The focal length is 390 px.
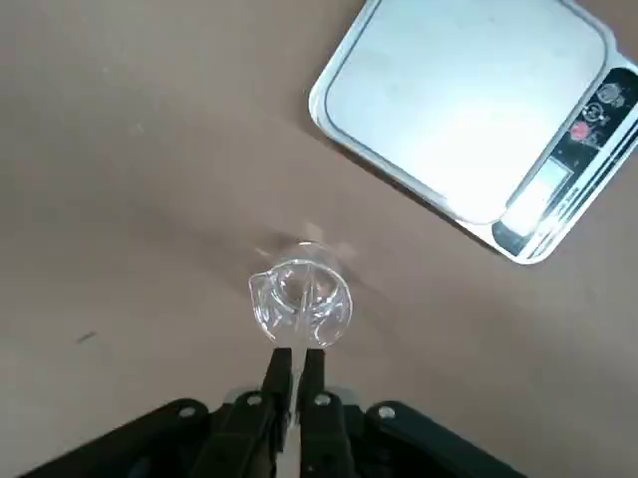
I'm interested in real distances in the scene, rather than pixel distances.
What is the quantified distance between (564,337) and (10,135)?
455 mm

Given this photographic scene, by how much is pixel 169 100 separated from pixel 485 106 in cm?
21.7

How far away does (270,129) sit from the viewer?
28.1cm

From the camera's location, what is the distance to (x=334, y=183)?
0.288 meters

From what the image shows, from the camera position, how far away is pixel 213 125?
0.281 m

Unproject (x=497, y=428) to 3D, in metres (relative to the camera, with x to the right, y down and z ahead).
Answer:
(0.150, 0.156, 0.325)

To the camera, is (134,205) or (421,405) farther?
(421,405)

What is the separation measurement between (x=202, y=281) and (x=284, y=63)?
0.571 feet

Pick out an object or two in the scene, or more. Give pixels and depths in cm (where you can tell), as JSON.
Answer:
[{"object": "balance", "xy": [454, 100], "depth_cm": 24.2}, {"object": "thin clear rod", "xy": [307, 290]}, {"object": "small beaker", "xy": [334, 313]}]

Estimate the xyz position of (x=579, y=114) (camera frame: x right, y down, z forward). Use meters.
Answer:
(0.172, -0.087, 0.255)

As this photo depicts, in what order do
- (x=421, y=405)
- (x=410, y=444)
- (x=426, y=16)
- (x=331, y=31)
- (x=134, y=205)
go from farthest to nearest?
1. (x=421, y=405)
2. (x=134, y=205)
3. (x=331, y=31)
4. (x=426, y=16)
5. (x=410, y=444)

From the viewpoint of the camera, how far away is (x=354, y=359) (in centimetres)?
31.4

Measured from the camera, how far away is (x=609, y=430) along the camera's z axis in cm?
32.4

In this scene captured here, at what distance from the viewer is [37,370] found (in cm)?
32.1

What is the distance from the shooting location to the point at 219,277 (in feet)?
0.994

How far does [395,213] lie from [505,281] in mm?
103

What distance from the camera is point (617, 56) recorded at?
0.817ft

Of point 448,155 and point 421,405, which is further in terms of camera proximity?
point 421,405
